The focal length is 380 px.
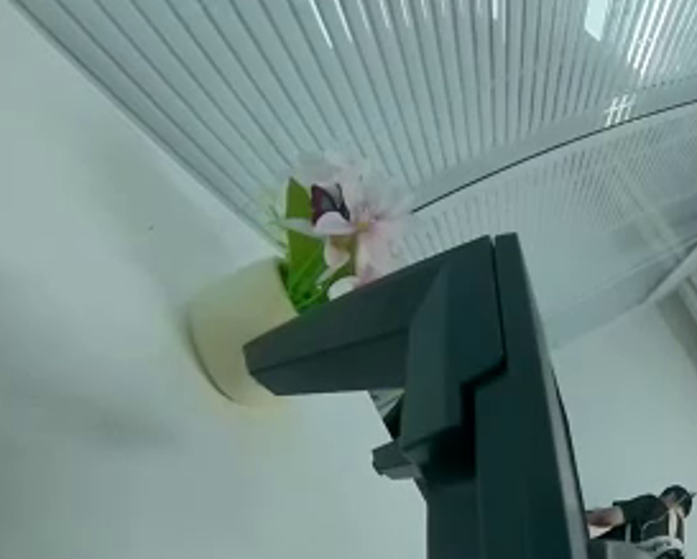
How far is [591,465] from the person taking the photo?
6.574 feet

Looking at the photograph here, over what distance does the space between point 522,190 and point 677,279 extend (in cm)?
216.1

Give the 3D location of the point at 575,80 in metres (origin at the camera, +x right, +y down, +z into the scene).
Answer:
(0.311, -0.333, 0.528)

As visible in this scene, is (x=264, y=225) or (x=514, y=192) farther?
(x=514, y=192)

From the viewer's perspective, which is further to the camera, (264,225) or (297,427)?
(264,225)

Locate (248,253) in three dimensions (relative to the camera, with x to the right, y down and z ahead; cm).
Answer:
(-12.0, -3.2, 51.2)

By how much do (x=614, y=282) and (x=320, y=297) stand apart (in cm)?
173.8

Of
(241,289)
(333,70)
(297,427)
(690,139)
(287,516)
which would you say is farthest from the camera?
(690,139)

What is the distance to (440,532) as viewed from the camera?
84mm

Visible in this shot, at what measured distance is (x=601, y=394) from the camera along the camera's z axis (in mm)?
2170

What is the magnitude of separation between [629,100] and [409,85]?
1.366 ft

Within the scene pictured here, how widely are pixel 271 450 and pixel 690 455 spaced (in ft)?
9.89

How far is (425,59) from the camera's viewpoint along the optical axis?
467 millimetres

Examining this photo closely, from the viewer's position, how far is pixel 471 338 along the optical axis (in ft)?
0.34

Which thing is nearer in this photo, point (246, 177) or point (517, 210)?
point (246, 177)

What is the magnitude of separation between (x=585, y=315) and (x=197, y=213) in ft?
6.78

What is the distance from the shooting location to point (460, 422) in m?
0.09

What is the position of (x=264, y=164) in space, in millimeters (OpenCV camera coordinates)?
(-109, -145, 537)

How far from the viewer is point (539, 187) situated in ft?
2.42

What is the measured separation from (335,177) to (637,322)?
290.7 cm

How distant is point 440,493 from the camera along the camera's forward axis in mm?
90

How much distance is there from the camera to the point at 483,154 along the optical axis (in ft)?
2.07

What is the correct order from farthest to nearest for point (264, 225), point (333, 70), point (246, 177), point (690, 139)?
point (690, 139) → point (264, 225) → point (246, 177) → point (333, 70)
